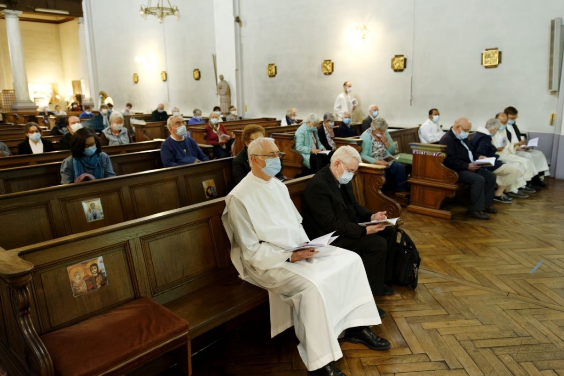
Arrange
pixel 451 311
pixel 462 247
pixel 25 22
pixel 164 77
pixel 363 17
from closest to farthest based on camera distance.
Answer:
pixel 451 311, pixel 462 247, pixel 363 17, pixel 164 77, pixel 25 22

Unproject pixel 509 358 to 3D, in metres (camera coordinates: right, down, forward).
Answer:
(1.38, 1.04, 2.47)

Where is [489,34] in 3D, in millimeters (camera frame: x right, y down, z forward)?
(3957, -2933, 7742)

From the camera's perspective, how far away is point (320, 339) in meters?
2.24

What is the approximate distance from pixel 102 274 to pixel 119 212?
1416 millimetres

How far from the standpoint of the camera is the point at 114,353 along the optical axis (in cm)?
175

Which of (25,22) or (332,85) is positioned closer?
(332,85)

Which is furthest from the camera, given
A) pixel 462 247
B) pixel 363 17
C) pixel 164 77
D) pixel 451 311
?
pixel 164 77

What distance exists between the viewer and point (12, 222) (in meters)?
2.90

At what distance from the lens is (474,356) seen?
2.49 m

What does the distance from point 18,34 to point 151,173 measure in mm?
15626

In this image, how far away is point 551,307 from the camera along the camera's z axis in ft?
10.0

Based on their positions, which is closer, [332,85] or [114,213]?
[114,213]

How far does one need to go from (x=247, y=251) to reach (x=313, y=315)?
54 cm

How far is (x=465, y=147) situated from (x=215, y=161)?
11.0 ft

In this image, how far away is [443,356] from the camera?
2504 millimetres

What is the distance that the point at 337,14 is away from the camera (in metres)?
9.97

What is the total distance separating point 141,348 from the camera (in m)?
1.81

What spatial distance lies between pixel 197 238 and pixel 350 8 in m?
8.72

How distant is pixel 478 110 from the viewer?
8086 mm

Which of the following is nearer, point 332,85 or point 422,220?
point 422,220

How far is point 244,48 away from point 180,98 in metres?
3.82

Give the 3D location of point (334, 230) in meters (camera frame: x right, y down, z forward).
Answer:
(0.38, 0.31, 2.94)
